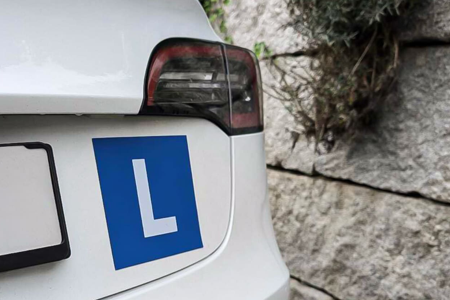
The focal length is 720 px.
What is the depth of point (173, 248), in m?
1.071
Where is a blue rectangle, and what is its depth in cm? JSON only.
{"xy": [137, 197], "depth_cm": 102.1}
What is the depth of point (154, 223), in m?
1.043
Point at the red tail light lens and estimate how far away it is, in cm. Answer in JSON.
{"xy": [205, 83], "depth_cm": 112.4}
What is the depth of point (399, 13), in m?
1.552
